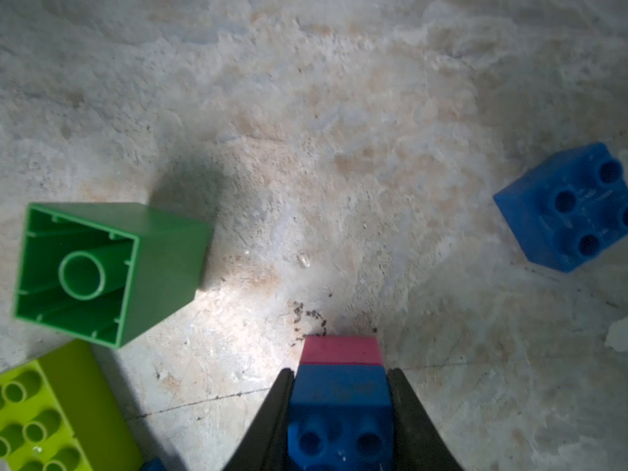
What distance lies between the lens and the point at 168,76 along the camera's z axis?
10.9 cm

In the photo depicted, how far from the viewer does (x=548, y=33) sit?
9.5cm

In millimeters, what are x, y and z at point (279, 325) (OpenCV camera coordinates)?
(-14, 37, 117)

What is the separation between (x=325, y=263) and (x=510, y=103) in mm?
95

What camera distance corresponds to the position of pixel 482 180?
0.103 m

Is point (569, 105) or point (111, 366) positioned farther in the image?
point (111, 366)

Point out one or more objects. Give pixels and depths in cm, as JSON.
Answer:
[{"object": "blue brick", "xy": [341, 403], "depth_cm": 7.3}, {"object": "dark green brick", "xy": [114, 269], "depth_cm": 8.5}, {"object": "pink brick", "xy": [341, 350], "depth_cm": 10.1}]

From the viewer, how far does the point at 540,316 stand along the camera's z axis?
0.351ft

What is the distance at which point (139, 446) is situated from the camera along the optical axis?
5.09 inches

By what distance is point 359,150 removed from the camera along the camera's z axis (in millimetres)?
106

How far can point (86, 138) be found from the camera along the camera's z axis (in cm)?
11.5

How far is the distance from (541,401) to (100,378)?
0.197 meters

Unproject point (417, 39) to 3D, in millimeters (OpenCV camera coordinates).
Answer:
(40, -71, 99)

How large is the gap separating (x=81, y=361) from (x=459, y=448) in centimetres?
17.0

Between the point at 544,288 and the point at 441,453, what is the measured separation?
0.287ft

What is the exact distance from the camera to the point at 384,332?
0.114 m

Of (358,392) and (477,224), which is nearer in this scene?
(358,392)

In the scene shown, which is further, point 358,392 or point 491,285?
point 491,285
